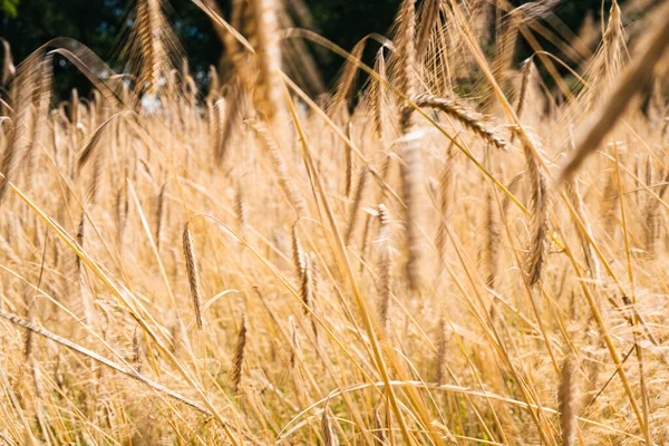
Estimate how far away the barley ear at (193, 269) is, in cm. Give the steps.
Edges: (184, 224), (201, 328)
True span ~ 10.2 cm
Span in pixels = sqrt((201 - 184)**2 + (328 - 224)**2) = 105 px
Focal length ~ 1590 px
Depth = focal length * true span / span in pixels = 1590 * 10.2 / 105 = 154.5 cm
